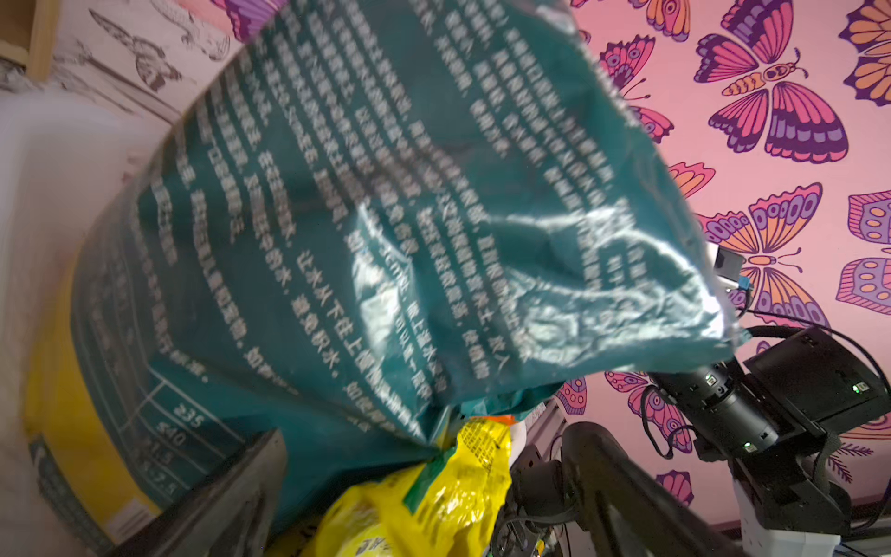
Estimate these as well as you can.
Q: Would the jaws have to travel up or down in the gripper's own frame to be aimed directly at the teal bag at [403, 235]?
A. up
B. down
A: A. up
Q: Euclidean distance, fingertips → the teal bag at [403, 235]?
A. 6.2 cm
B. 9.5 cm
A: A. 6.2 cm
